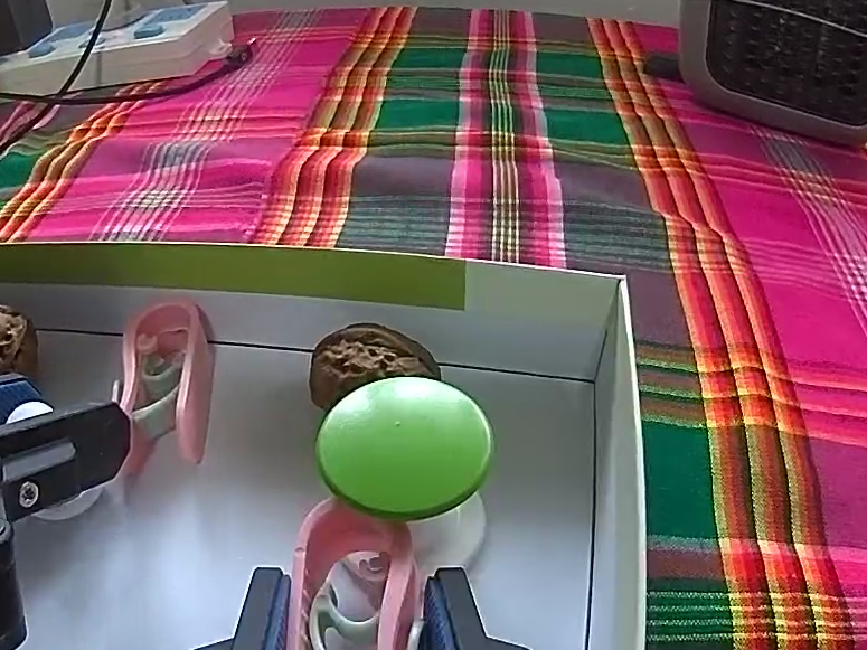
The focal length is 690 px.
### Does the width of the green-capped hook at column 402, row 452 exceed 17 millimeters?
Yes

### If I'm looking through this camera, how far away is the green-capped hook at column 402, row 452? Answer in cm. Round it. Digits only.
13

